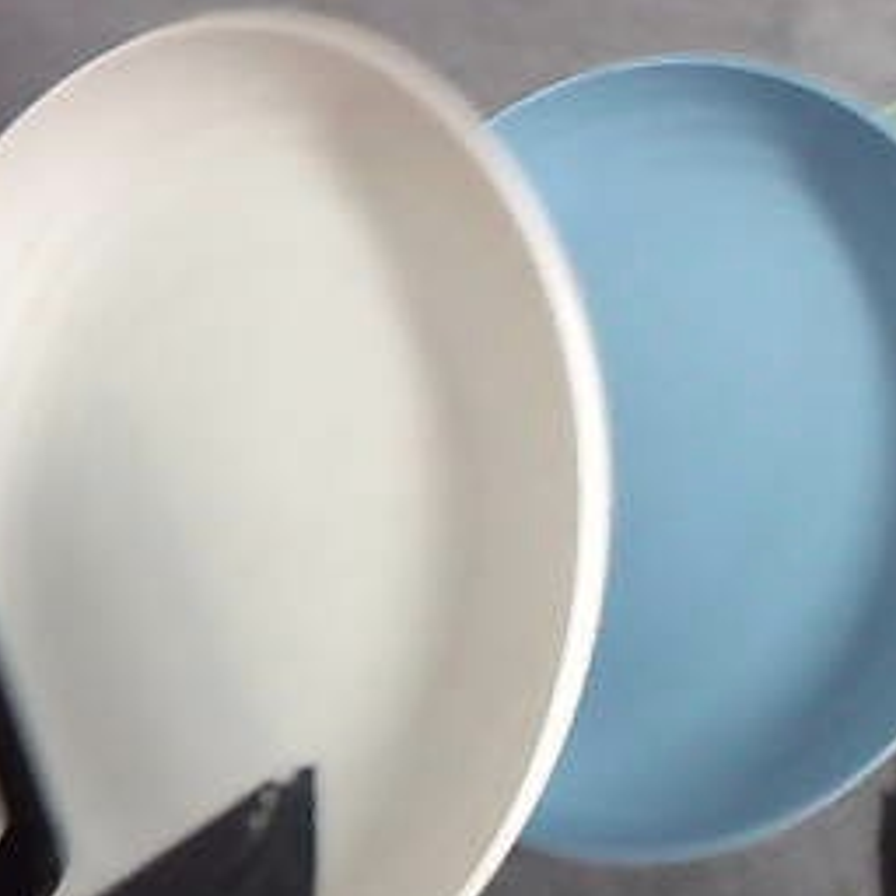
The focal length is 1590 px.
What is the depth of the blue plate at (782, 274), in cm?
38.1
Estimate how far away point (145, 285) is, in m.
0.353
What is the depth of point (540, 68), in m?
0.639
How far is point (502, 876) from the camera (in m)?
0.425
